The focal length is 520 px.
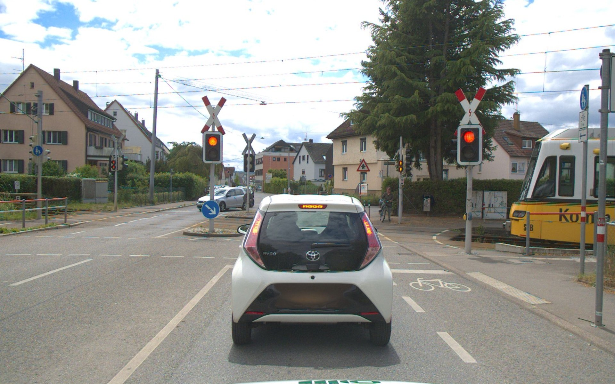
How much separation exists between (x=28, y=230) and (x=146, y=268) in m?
9.97

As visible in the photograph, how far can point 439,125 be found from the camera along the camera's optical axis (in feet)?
92.3

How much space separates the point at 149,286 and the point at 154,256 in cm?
385

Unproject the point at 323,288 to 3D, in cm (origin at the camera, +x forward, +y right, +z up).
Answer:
(485, 11, -89)

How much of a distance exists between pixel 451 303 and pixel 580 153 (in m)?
10.5

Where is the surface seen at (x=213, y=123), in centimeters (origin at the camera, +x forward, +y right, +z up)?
(1709, -326, 208)

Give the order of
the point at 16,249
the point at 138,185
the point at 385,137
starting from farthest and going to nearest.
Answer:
1. the point at 138,185
2. the point at 385,137
3. the point at 16,249

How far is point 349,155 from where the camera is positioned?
55402mm

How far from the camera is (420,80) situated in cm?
2676

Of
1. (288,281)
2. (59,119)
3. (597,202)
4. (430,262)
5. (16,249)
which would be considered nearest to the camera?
(288,281)

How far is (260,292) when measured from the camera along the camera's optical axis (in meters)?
4.88

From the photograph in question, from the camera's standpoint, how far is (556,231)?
51.0ft

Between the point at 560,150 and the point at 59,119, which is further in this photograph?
the point at 59,119

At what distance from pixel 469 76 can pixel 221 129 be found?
14.0 metres

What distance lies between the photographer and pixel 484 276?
9.60 metres

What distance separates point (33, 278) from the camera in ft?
28.5

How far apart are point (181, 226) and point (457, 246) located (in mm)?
11308

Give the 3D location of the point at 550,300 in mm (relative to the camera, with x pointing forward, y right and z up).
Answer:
(7412, 3405, -1525)

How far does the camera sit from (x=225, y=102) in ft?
56.8

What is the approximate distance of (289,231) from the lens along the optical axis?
199 inches

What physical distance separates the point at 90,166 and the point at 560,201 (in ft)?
137

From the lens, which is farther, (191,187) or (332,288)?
(191,187)

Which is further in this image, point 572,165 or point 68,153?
point 68,153
